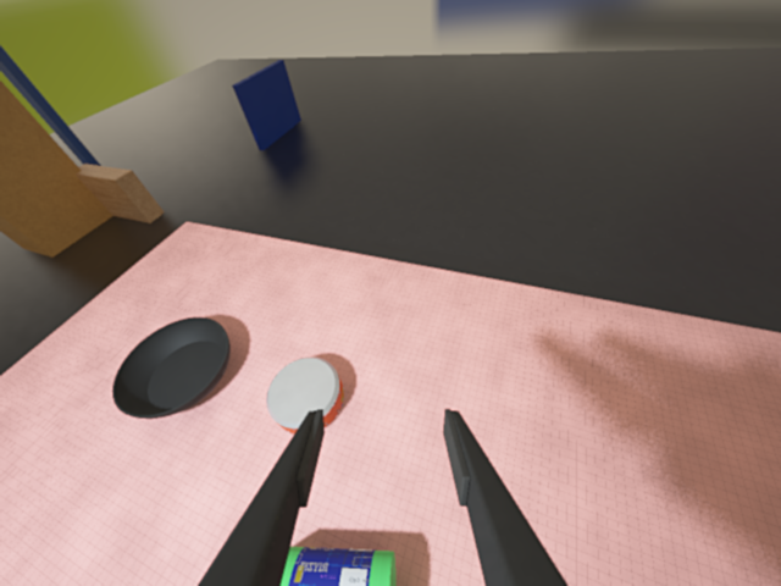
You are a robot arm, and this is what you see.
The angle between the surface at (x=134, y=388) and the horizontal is 55 degrees.
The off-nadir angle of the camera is 41 degrees.
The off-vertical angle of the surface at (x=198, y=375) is 90 degrees.
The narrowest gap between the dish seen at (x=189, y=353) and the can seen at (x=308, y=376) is 70mm.
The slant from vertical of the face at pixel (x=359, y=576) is 65 degrees.
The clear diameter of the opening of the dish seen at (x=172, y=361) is 136mm.
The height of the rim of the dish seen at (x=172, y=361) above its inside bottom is 32mm.
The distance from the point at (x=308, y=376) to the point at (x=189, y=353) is 204mm.
